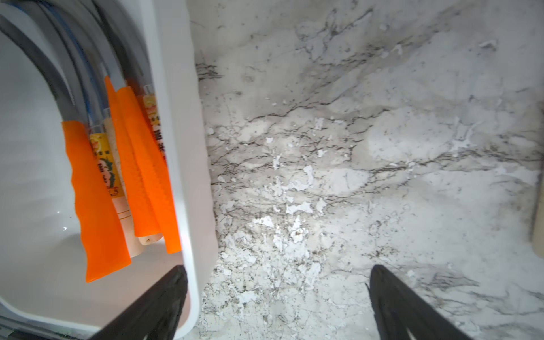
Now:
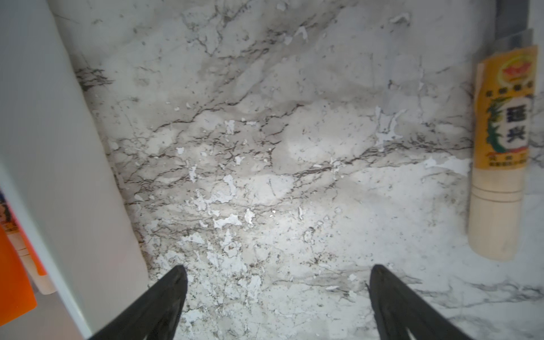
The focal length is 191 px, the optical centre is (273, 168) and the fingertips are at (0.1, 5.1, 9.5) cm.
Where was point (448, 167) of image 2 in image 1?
[517, 176]
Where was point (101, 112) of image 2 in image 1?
[206, 101]
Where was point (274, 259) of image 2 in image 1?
[337, 248]
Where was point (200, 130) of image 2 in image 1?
[291, 124]
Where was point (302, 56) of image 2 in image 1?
[395, 69]
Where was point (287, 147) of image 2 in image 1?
[368, 145]
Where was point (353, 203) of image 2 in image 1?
[422, 202]
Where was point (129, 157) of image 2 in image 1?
[221, 142]
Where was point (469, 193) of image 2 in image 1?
[536, 202]
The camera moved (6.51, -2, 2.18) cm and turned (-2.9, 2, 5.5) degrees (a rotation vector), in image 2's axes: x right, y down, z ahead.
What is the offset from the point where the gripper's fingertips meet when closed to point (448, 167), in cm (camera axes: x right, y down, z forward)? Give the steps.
Same point in image 1: (517, 176)
Lens distortion: small
With the camera's turn undone = (517, 176) rotated by (2.9, -2, -5.5) degrees = (500, 144)
Shift in x = 500 - 448 = 52 px
Pixels from centre = 500 - 273 = 227 px
Depth = (focal length * move right - pixels from centre * move ahead) / shift = (191 * 6.51 - 227 * 2.18) / 52 = (1243.41 - 494.86) / 52 = 748.55 / 52 = 14.4 cm
Right of the camera = (x - centre x) * depth / focal length = (448 - 273) * 14.4 / 191 = 13.2 cm
Down from the camera = (y - centre y) * depth / focal length = (167 - 168) * 14.4 / 191 = -0.1 cm
Offset = (right, down, depth) - fingertips = (13.2, -0.1, 14.4) - (0.1, 5.1, 9.5) = (13.1, -5.2, 4.9) cm
Between the fingers? no
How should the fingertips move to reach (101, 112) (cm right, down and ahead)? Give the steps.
Same point in image 1: (206, 101)
Lens distortion: small
With the camera's turn undone = (206, 101) rotated by (2.9, -2, -5.5) degrees = (190, 96)
Shift in x = 190 - 101 = 89 px
Pixels from centre = 190 - 273 = -83 px
Depth = (focal length * move right - pixels from centre * move ahead) / shift = (191 * 6.51 - (-83) * 2.18) / 89 = (1243.41 - (-180.94)) / 89 = 1424.35 / 89 = 16.0 cm
Right of the camera: about -14.5 cm
Down from the camera: about -4.5 cm
Offset = (right, down, depth) - fingertips = (-14.5, -4.5, 16.0) - (0.1, 5.1, 9.5) = (-14.6, -9.6, 6.5) cm
Between the fingers? no
